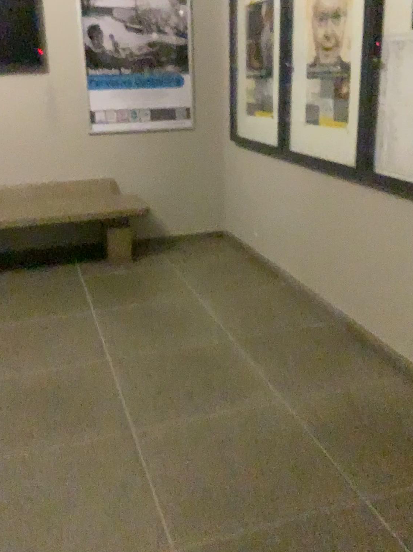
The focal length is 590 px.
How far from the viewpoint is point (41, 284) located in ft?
13.5

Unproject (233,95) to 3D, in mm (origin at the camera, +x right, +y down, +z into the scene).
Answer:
(212, -1424, 4606)

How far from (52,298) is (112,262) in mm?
705

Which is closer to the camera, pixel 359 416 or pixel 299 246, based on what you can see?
pixel 359 416

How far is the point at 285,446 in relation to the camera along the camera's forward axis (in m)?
2.36

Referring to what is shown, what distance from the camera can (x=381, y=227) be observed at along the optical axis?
2947mm

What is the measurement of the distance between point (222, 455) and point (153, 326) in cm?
125

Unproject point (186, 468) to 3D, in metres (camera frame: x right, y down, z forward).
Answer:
(-0.07, 0.73, 2.25)

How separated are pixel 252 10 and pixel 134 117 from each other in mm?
1256

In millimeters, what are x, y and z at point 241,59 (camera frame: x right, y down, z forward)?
(263, -1614, 4350)

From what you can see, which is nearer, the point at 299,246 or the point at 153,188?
the point at 299,246

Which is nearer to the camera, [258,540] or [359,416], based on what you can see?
[258,540]

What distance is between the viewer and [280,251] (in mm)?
4134

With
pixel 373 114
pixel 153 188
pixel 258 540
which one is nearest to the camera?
pixel 258 540

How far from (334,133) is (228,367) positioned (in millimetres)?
1409

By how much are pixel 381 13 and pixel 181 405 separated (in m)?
2.01

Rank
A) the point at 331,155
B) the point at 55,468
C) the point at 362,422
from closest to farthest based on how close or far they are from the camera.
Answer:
the point at 55,468 < the point at 362,422 < the point at 331,155

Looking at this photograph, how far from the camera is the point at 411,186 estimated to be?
265 cm

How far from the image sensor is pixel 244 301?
3.75 m

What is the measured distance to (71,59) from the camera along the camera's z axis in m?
4.43

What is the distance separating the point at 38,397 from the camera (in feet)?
8.97

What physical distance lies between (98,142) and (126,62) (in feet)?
2.15

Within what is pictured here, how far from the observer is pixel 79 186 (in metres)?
4.71
